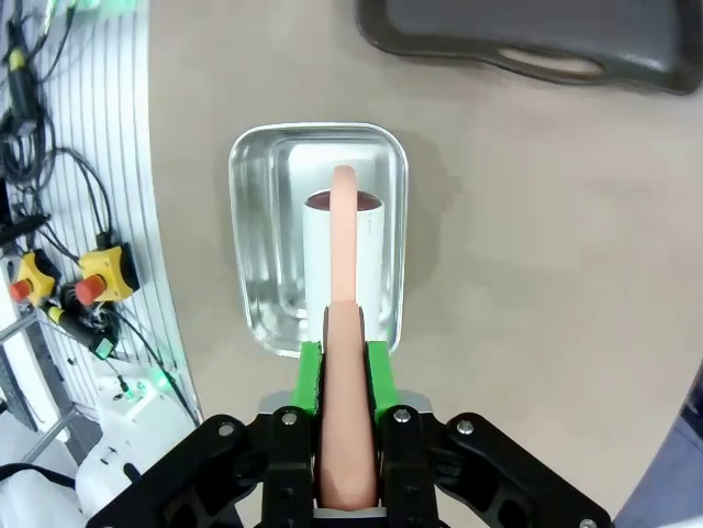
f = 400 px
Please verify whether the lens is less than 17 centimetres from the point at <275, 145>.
nope
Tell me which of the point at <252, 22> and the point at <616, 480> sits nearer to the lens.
the point at <252, 22>
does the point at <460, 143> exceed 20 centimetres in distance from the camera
yep
